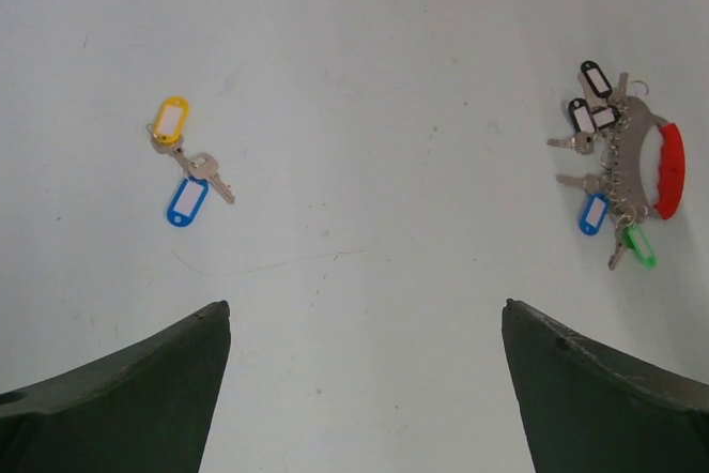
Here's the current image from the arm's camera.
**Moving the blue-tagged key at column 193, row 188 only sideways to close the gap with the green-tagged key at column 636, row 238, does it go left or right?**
right

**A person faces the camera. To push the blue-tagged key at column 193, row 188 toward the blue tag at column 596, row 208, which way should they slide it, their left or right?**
left

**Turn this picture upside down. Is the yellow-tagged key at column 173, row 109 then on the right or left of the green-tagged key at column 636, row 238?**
right

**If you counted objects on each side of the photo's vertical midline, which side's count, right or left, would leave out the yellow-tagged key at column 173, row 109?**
right

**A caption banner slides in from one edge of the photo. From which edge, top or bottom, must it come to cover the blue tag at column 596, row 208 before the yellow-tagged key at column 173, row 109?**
bottom

